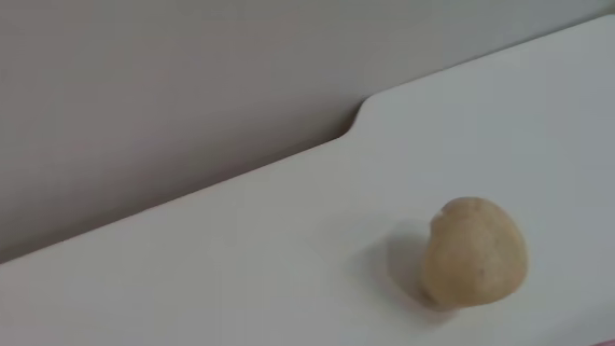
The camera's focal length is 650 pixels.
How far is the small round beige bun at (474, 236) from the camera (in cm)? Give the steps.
Real span ≈ 5.9 cm
Opposite edges: (474, 197), (474, 305)
Apparent span = 305 - 197 = 108 px
Distance from the camera = focal length * real span / apparent span = 650 * 5.9 / 108 = 35.5 cm
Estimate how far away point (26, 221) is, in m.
0.35
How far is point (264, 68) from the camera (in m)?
0.38
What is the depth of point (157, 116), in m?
0.35
